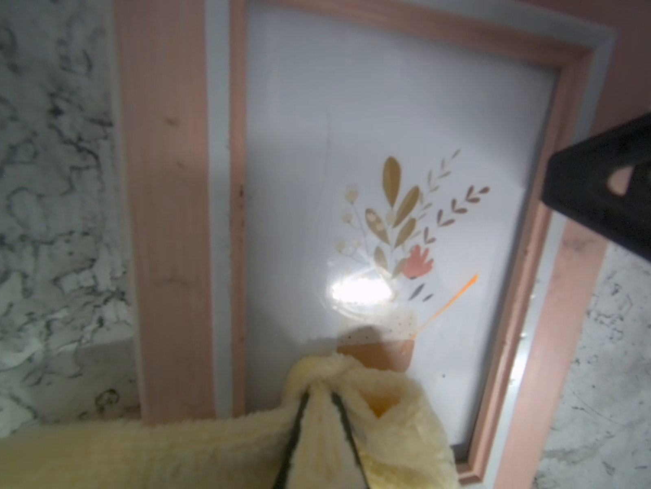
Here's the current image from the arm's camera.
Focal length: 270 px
please estimate depth for point (213, 340)
Report lengths in metres.
roughly 0.082 m
Checking: how far is point (212, 354) from my camera right now? Report lengths in metres.
roughly 0.083 m
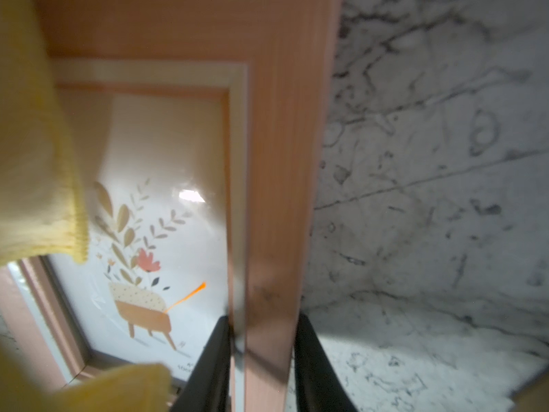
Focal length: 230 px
please estimate depth for point (69, 152)
Report lengths in metres.
roughly 0.072 m
Checking: how far is point (263, 353) from my camera right now? Report lengths in metres.
roughly 0.088 m
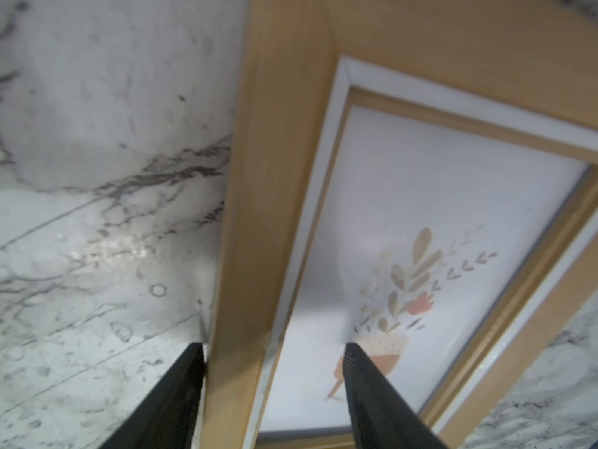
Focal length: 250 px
please estimate depth for point (504, 124)
Report lengths in metres.
roughly 0.078 m
Checking: how far is point (39, 244) from my camera right now? Report lengths in metres.
roughly 0.069 m
